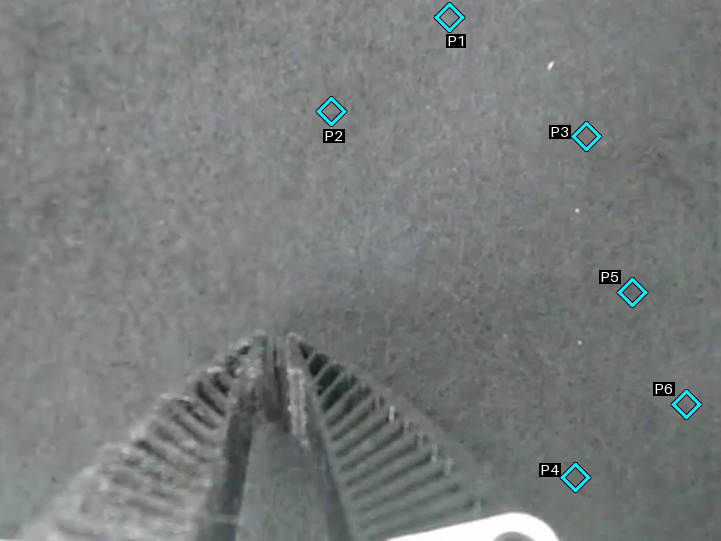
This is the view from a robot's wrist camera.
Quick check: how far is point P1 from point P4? 10 centimetres
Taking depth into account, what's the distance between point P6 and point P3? 6 centimetres
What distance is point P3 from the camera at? 13 centimetres
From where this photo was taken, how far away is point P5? 13 centimetres
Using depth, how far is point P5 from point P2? 7 centimetres
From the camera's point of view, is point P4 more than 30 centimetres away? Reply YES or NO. NO
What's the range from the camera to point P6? 14 centimetres
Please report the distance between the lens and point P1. 13 centimetres
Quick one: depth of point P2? 13 centimetres
